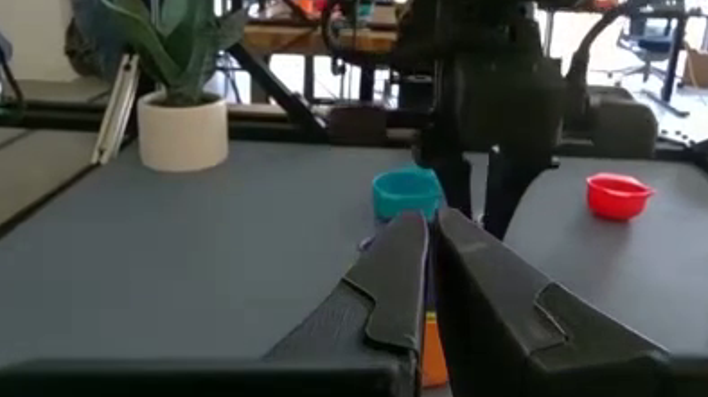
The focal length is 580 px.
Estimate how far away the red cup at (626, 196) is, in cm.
54.2
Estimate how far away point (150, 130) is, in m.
0.647
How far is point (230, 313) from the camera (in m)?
0.396
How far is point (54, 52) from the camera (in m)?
4.011
